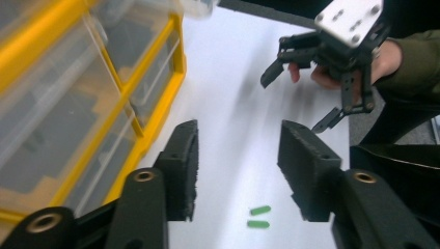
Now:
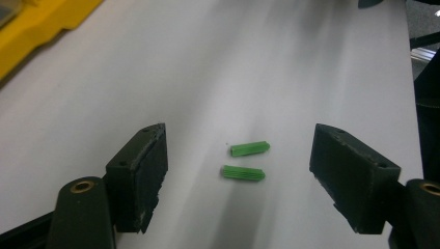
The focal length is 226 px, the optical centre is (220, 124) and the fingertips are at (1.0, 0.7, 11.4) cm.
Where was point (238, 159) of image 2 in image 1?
[255, 216]
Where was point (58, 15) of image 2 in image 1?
[152, 138]
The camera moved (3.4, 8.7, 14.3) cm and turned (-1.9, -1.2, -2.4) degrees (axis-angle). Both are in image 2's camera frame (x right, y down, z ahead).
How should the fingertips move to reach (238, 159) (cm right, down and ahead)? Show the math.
Match in image 1: (255, 216)
Lens distortion: small
With the camera's turn undone = (255, 216) rotated by (1.9, 1.2, 2.4) degrees = (256, 209)
Shift in y = 209 − 159 = 50 px
Pixels from centre = 209 − 124 = 85 px
Depth = (focal length × move down − pixels from centre × move ahead) / shift = (226 × 8.7 − 85 × 14.3) / 50 = (1966.2 − 1215.5) / 50 = 750.7 / 50 = 15.0 cm
Right of the camera = (x − centre x) × depth / focal length = (238 − 220) × 15.0 / 226 = 1.2 cm
Down from the camera = (y − centre y) × depth / focal length = (159 − 124) × 15.0 / 226 = 2.3 cm
Offset = (right, down, depth) − fingertips = (1.2, 2.3, 15.0) − (1.0, 0.7, 11.4) = (0.2, 1.6, 3.6) cm
Between the fingers? no
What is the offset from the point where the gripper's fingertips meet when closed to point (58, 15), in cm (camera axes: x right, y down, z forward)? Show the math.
Match in image 1: (152, 138)
Lens distortion: small
With the camera's turn undone = (152, 138) rotated by (1.9, 1.2, 2.4) degrees = (157, 128)
Shift in y = 128 − 15 = 113 px
Pixels from centre = 128 − 124 = 4 px
Depth = (focal length × move down − pixels from centre × move ahead) / shift = (226 × 8.7 − 4 × 14.3) / 113 = (1966.2 − 57.2) / 113 = 1909 / 113 = 16.9 cm
Right of the camera ≈ -12.2 cm
Down from the camera ≈ -8.3 cm
Offset = (right, down, depth) − fingertips = (-12.2, -8.3, 16.9) − (1.0, 0.7, 11.4) = (-13.2, -9.0, 5.5) cm
Between the fingers? no
